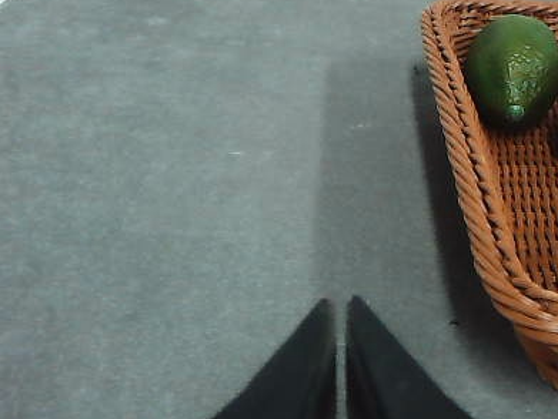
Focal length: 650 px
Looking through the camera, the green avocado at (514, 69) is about 0.342 metres away.
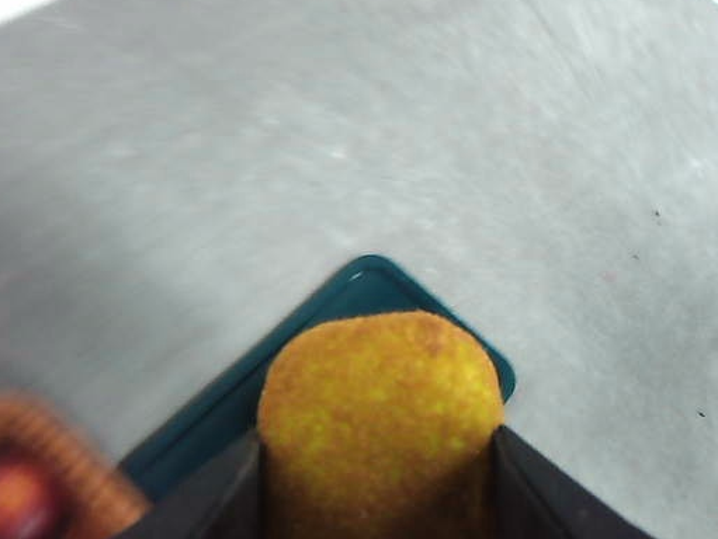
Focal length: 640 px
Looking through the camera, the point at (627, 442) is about 0.495 metres away.
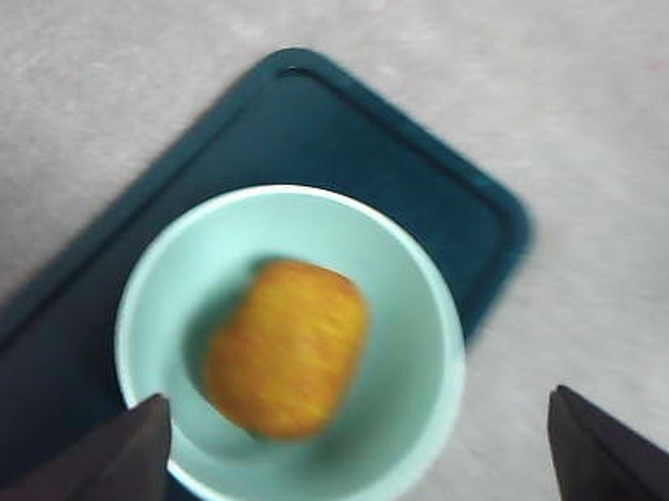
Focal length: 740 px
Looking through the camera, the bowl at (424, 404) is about 0.276 metres away.
